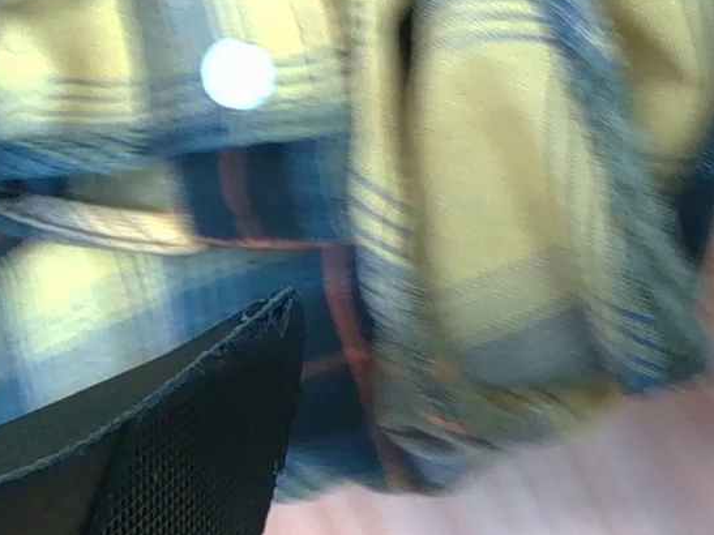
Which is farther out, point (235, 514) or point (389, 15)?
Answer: point (389, 15)
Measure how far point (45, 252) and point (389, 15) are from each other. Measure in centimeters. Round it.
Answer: 11
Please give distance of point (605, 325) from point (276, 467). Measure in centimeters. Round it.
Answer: 6
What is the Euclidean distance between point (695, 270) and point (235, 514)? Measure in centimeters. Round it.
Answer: 9
